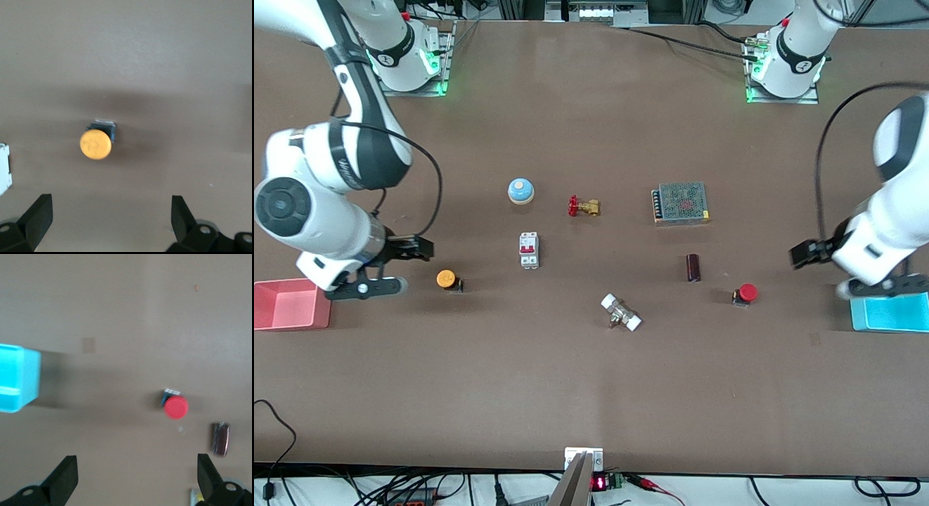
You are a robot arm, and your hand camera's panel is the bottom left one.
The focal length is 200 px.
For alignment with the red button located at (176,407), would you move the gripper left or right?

Right.

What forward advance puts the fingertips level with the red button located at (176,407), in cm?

16.8 cm.

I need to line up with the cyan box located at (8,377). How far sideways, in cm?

Left by 26.4 cm.

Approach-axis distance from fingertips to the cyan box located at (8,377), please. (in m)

0.228 m.

